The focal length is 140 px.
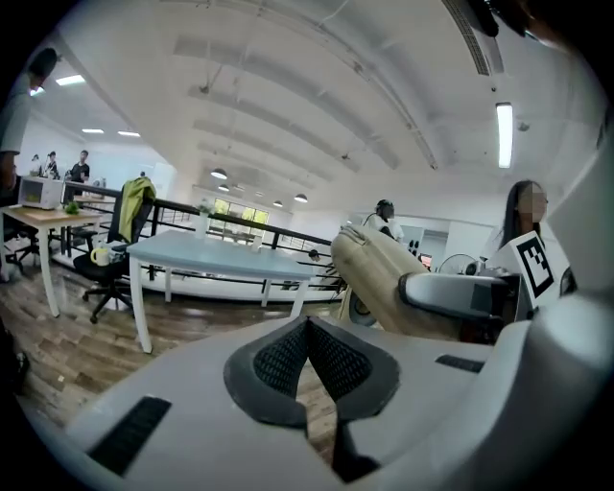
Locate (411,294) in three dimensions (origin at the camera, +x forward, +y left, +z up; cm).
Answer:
(8.7, -7.3, -3.6)

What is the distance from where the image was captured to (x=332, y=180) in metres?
5.83

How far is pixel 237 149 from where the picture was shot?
4571 millimetres

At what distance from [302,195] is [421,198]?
404.0cm

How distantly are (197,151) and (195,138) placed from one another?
67.7 cm

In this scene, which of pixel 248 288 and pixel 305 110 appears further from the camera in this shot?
pixel 305 110

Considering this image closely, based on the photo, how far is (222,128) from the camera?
3.50 m

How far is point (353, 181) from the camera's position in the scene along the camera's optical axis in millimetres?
5026

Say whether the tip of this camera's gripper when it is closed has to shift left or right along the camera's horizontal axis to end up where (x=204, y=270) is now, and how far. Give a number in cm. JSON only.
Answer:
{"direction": "left", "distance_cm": 56.7}

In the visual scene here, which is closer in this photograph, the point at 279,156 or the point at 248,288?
the point at 248,288

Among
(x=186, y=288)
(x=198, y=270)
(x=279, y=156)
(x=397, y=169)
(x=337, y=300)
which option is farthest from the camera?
(x=279, y=156)

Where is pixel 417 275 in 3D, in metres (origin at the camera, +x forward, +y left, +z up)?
(0.090, -0.080, -0.023)

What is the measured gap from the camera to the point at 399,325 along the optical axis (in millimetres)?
99

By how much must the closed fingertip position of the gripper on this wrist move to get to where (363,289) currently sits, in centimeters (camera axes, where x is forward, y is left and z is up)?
(1.3, -4.2, 1.3)

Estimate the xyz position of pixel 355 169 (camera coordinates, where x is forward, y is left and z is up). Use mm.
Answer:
(4604, -1661, 2658)

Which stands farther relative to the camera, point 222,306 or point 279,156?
point 279,156

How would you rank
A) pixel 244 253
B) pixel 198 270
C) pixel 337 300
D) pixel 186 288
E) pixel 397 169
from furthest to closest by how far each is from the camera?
pixel 397 169, pixel 337 300, pixel 186 288, pixel 244 253, pixel 198 270

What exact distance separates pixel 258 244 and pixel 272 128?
160.20 inches

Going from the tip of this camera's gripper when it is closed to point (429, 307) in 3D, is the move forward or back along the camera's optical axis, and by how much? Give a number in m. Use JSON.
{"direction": "back", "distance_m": 0.030}

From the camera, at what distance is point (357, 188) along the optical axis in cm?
489.3

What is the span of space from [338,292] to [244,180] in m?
6.59

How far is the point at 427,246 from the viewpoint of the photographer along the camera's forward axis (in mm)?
4148

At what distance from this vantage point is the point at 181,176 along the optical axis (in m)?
4.27

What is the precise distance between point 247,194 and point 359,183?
524.7 cm

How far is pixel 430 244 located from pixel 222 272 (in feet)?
18.77

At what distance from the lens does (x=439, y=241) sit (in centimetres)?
381.9

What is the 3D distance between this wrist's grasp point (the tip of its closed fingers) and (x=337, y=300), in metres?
2.50
